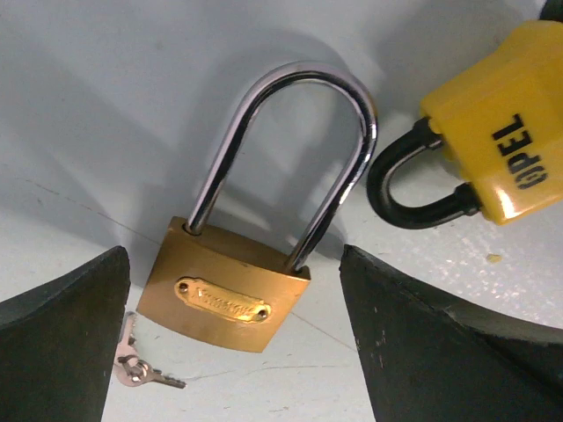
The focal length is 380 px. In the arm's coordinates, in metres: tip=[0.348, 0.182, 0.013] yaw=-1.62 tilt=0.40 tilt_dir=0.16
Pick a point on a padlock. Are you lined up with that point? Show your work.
Padlock: pixel (224, 287)
Where the gripper would land: (235, 255)
Error right in the picture ≈ -0.004 m
Error up in the picture ≈ -0.006 m
Picture right, in the arm's axes = (cos(yaw), sin(yaw)) = (cos(-1.62), sin(-1.62)) = (-0.049, -0.999)
Picture up, in the arm's axes = (-sin(yaw), cos(yaw)) = (0.999, -0.049)
Move = error right × picture right + error up × picture up = -0.004 × (-0.049, -0.999) + (-0.006) × (0.999, -0.049) = (-0.006, 0.004) m
Target = tip + move = (0.348, 0.182) + (-0.006, 0.004) = (0.342, 0.186) m
Length of the move = √((-0.006)² + 0.004²) = 0.007 m
Lined up (within 0.02 m)? 0.007 < 0.02, so yes
